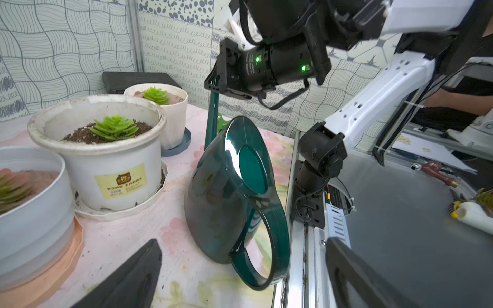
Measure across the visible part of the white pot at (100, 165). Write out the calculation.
Actual span ≈ 18.3 cm
Edges: (89, 206), (99, 95)
Span in the image = sqrt((99 - 89)^2 + (206 - 95)^2) = 111 px
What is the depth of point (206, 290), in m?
0.240
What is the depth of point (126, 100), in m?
0.338
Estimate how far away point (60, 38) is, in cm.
49.9
